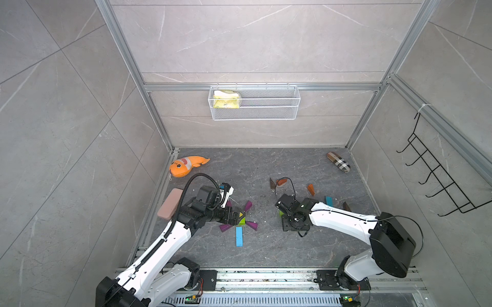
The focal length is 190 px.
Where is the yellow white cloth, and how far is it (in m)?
(225, 99), 0.885 m
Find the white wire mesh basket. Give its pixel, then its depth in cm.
(284, 105), 90.1 cm
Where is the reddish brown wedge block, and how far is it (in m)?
(281, 181), 1.056 m
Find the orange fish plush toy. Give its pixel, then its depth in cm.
(179, 168), 101.7 cm
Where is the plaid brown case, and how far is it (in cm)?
(341, 163), 110.6 cm
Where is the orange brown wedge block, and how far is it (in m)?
(310, 187), 1.013 m
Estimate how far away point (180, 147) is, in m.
1.25
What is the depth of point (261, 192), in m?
1.02
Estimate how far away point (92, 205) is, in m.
0.66
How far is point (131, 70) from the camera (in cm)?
85.7
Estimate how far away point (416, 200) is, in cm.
78.3
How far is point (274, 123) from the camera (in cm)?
112.9
